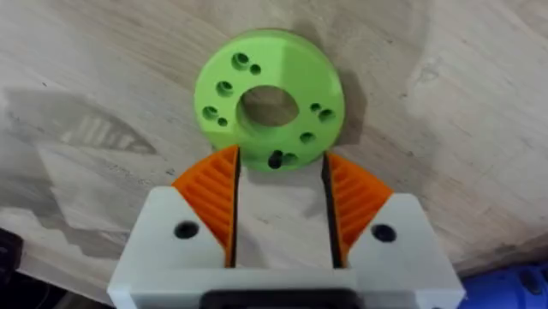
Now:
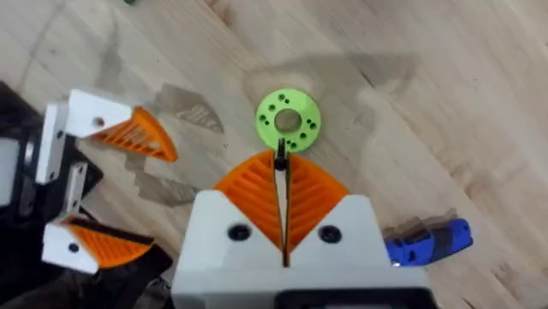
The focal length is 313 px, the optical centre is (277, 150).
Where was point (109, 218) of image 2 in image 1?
[62, 281]
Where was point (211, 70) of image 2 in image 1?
[71, 41]
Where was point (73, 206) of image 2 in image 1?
out of view
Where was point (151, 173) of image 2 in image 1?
[81, 227]
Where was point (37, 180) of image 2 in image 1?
out of view
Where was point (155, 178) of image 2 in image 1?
[90, 231]
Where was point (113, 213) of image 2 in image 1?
[66, 276]
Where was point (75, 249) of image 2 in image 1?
out of view
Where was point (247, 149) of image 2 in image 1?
hidden
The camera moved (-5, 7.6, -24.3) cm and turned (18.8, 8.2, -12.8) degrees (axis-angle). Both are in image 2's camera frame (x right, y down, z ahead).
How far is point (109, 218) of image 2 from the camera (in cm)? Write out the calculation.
In image 1: (62, 281)
Lens distortion: small
Without the rotation = (62, 281) rotated by (-18.8, -8.2, 12.8) degrees = (-119, 376)
Disparity in x = -119 − 109 = -228 px
Pixels from centre = -119 − 277 = -396 px
Depth = (focal length × move right − pixels from centre × move ahead) ÷ disparity = (313 × (-5) − (-396) × (-24.3)) ÷ (-228) = (-1565 − 9622.8) ÷ (-228) = -11187.8 ÷ (-228) = 49.1 cm
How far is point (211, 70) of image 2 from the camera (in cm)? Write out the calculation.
In image 1: (71, 41)
Lens distortion: small
Without the rotation = (71, 41) rotated by (-18.8, -8.2, 12.8) degrees = (41, 94)
Disparity in x = 41 − 211 = -170 px
Pixels from centre = 41 − 277 = -236 px
Depth = (focal length × move right − pixels from centre × move ahead) ÷ disparity = (313 × (-5) − (-236) × (-24.3)) ÷ (-170) = (-1565 − 5734.8) ÷ (-170) = -7299.8 ÷ (-170) = 42.9 cm
